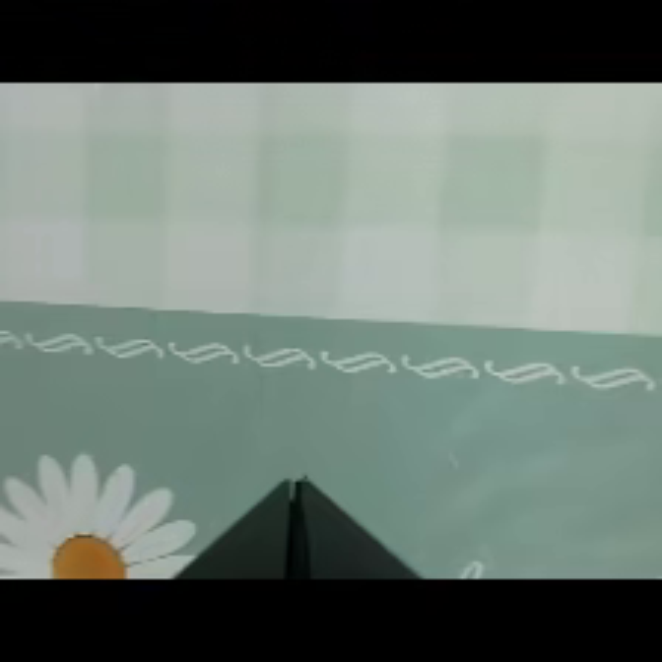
Q: what depth is the spot at [385, 143] at
Use centimeters. A rough figure will do. Answer in JSON.
A: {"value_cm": 30}
Q: I need the actual distance from the spot at [75, 229] to the spot at [595, 497], not the on-screen one. Use centimeters. A rough figure will do. Answer in JSON.
A: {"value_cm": 27}
Q: What is the depth value of the spot at [143, 557] in centimeters? A rough figure will do. Answer in JSON.
A: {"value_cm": 34}
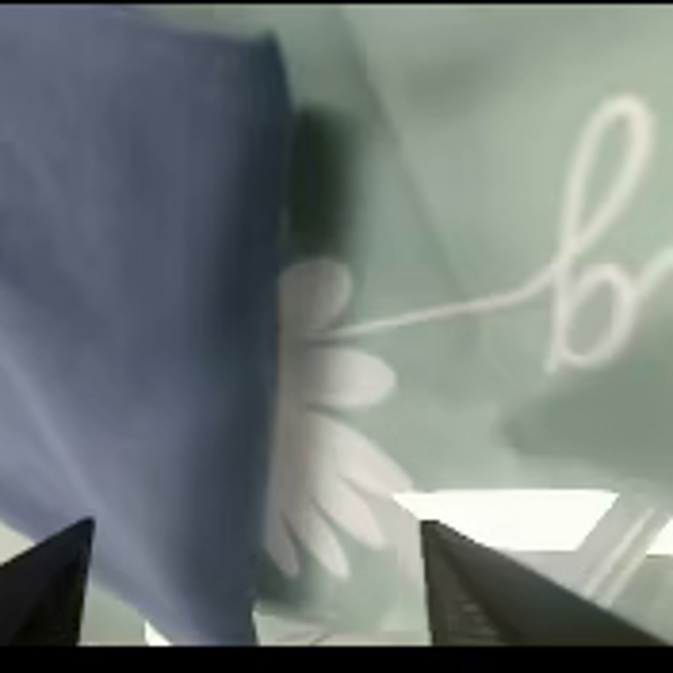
Q: what depth is the spot at [456, 521] at
Use centimeters. A rough figure will do. Answer in JSON.
A: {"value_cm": 19}
Q: I need the actual distance from the spot at [514, 391] to the spot at [456, 521], not the on-screen one. Use centimeters. A rough figure will do. Answer in JSON.
A: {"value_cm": 4}
Q: What is the depth value of the spot at [483, 395] in centimeters? A rough figure will do. Answer in JSON.
A: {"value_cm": 17}
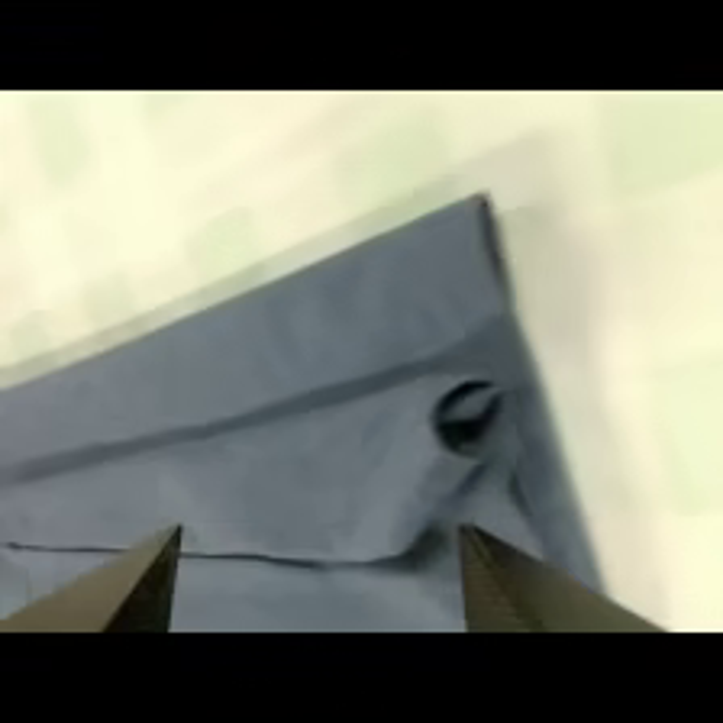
Q: what depth is the spot at [192, 282] at
Use centimeters. A rough figure will do. Answer in JSON.
A: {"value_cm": 29}
Q: I need the actual distance from the spot at [330, 437] to the spot at [195, 282], not the on-screen one. Use centimeters. A rough figure will do. Answer in JSON.
A: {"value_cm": 8}
Q: What is the depth value of the spot at [195, 282] in centimeters? A rough figure will do. Answer in JSON.
A: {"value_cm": 29}
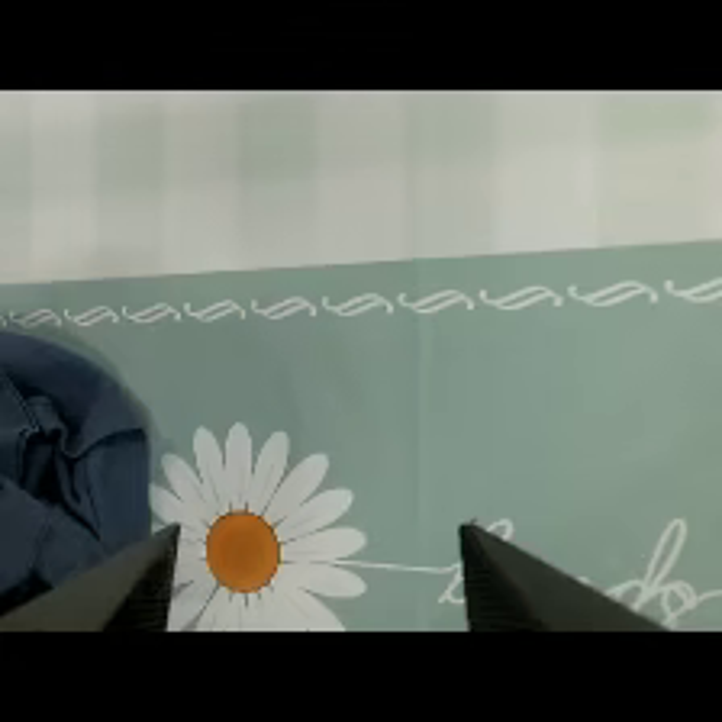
Q: what depth is the spot at [259, 240] at
Use centimeters. A rough figure will do. Answer in JSON.
A: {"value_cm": 35}
Q: I need the actual distance from the spot at [491, 240] to the spot at [497, 394], not the on-screen one. Use centimeters. A rough figure will do. Answer in JSON.
A: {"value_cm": 6}
Q: What is the depth value of the spot at [665, 456] in centimeters? A rough figure will do. Answer in JSON.
A: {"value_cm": 29}
